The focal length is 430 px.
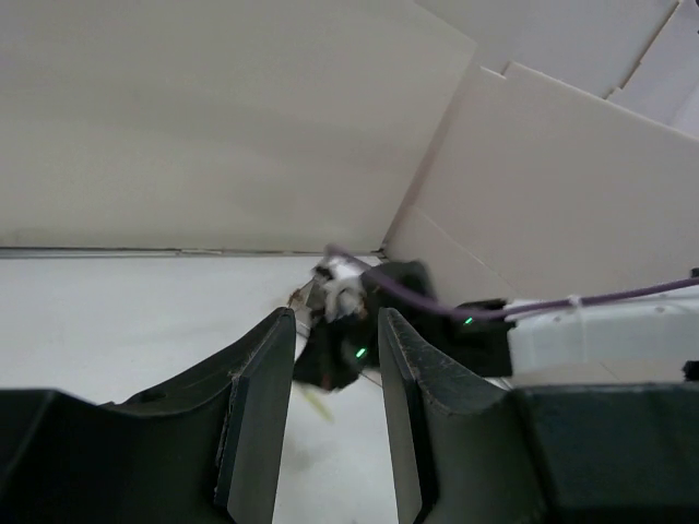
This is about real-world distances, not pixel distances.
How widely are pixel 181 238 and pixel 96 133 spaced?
0.787 ft

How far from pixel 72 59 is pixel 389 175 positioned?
0.66 metres

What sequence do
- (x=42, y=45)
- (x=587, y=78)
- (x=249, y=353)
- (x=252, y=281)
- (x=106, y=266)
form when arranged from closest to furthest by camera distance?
(x=249, y=353)
(x=42, y=45)
(x=106, y=266)
(x=252, y=281)
(x=587, y=78)

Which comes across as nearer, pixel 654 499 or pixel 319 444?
pixel 654 499

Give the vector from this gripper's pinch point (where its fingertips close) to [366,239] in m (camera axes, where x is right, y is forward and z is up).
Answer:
(0.042, 0.974, 0.091)

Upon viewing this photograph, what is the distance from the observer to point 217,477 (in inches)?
2.56

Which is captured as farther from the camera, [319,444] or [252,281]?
[252,281]

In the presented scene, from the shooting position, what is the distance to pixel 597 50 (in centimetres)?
118.5

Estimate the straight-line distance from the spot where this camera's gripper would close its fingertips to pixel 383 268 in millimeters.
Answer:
312

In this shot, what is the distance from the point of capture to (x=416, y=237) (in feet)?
3.66

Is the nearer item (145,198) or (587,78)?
(145,198)

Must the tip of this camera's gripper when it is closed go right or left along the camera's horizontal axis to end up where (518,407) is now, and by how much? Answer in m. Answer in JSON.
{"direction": "right", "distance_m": 0.019}

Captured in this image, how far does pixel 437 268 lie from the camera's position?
3.504ft

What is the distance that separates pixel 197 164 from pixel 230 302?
245mm

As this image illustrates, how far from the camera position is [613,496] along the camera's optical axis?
2.9cm

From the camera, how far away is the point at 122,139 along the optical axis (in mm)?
639

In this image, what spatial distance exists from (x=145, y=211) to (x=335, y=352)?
1.484 ft

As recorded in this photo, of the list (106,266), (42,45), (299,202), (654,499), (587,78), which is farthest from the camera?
(587,78)

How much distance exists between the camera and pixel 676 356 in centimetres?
38.6

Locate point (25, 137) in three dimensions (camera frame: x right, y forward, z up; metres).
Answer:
(-0.440, 0.569, 0.177)

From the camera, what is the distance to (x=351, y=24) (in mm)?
736

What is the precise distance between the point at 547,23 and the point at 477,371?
970 mm

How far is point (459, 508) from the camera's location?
0.06 m

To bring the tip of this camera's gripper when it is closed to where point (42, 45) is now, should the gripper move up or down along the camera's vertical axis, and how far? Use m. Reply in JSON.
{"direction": "up", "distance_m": 0.291}

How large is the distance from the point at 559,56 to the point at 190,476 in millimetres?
1327

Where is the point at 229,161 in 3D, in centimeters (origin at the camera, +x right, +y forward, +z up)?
(-22.0, 76.4, 19.2)

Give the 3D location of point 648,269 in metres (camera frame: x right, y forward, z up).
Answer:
(0.508, 0.727, -0.001)
